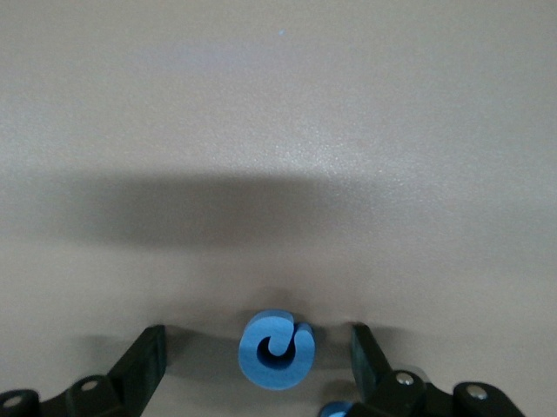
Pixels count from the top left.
Work out how far the blue curled letter near (277,347) is from the camera's viewpoint. (Unit: millimeters) Answer: 138
Let's figure out how wide the blue curled letter near (277,347) is. (Unit: millimeters) Answer: 31
